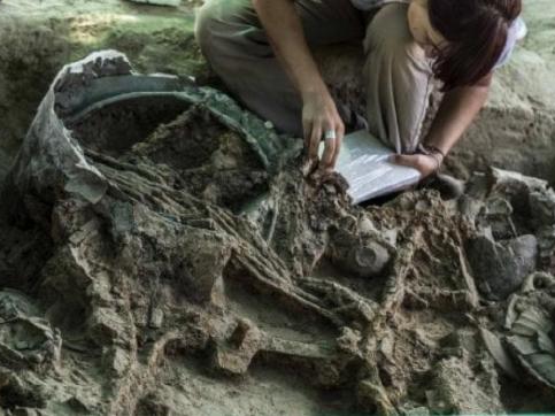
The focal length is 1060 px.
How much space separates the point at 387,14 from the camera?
3182 millimetres

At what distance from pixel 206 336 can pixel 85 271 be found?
326 millimetres

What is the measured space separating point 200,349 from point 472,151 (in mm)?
1575

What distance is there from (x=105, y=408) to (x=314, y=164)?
111cm

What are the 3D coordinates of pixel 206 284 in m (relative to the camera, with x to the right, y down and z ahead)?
(-0.18, 0.19, 2.60)

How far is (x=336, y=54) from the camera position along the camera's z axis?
138 inches

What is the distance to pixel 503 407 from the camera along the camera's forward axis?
8.67ft

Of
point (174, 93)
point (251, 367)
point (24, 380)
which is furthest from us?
point (174, 93)

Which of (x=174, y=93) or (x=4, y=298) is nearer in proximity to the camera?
(x=4, y=298)

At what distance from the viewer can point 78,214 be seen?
2.61 meters

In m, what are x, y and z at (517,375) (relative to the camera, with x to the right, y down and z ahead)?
(0.62, 0.43, 2.75)

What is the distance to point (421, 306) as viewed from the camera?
293 cm

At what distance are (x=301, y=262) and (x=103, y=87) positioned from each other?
2.65 feet

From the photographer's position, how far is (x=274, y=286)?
271 centimetres

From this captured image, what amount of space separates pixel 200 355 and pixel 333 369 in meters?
0.32

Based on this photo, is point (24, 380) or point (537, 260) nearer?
point (24, 380)

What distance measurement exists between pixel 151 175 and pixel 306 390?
0.74m

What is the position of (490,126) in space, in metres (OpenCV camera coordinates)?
(0.75, -0.28, 3.74)

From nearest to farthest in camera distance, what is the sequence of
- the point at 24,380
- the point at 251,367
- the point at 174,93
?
the point at 24,380
the point at 251,367
the point at 174,93

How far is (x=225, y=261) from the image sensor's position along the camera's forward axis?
263cm

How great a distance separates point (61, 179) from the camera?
2.67 meters

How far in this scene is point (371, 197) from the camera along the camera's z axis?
324cm

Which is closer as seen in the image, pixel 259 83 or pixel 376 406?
pixel 376 406
